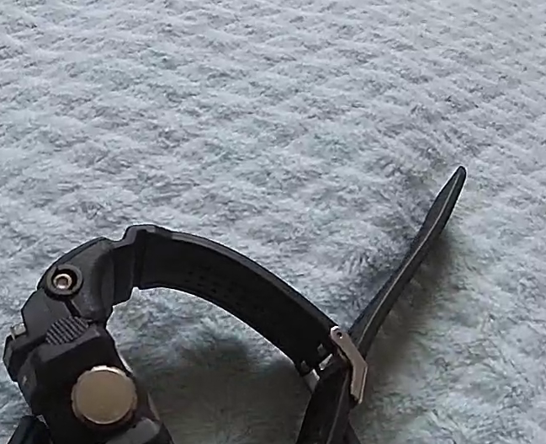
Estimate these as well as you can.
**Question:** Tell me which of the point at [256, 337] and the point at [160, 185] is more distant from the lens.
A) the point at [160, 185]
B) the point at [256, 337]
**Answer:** A)

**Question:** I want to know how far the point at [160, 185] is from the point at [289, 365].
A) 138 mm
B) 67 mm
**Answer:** B)

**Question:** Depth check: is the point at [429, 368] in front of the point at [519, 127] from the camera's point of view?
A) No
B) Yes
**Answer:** B)

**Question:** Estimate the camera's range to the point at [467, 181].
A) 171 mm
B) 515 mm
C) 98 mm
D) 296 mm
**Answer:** A)

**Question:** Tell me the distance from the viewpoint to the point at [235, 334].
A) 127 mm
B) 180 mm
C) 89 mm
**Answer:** A)

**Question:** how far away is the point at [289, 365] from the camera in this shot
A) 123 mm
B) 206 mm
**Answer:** A)

